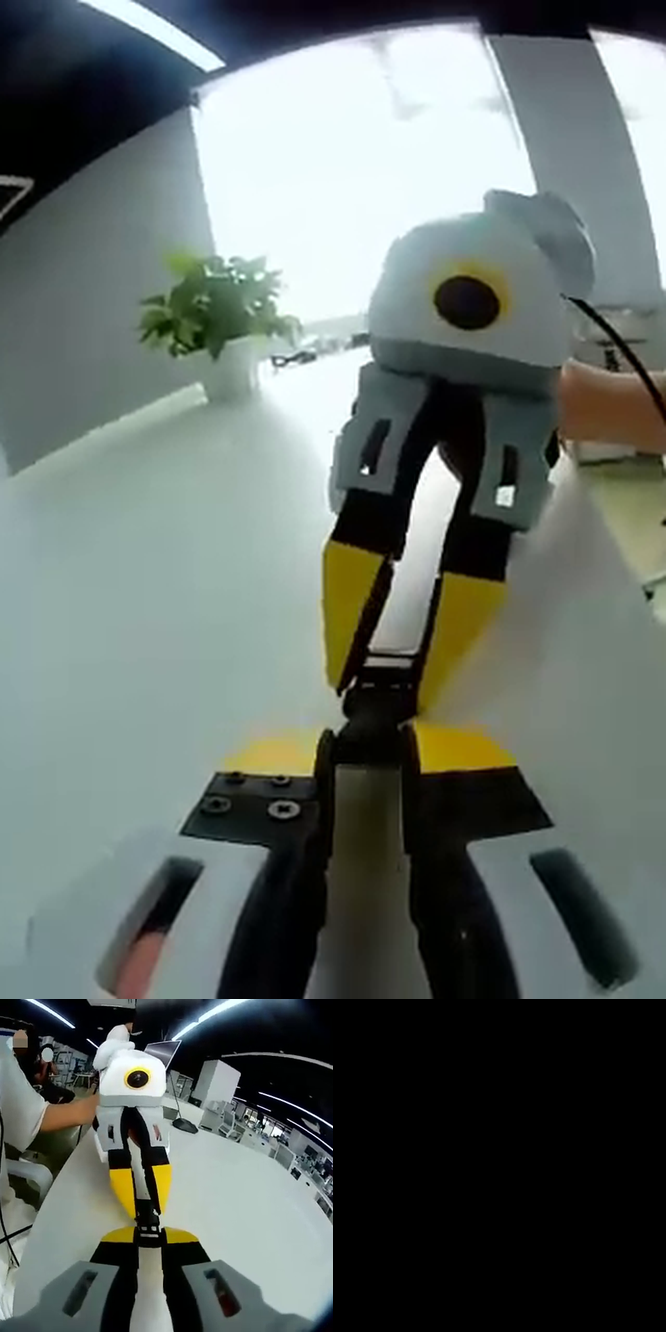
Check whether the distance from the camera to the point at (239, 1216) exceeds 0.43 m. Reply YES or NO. NO
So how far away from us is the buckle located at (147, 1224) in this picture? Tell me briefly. About 0.12 m.
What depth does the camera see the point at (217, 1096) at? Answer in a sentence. The point at (217, 1096) sits about 4.40 m away.
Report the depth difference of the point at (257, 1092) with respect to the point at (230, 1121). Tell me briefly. Looks like 1.42 m.
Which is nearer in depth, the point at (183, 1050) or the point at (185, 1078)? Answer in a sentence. The point at (183, 1050) is closer to the camera.
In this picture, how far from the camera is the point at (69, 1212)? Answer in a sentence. It's about 0.11 m away.
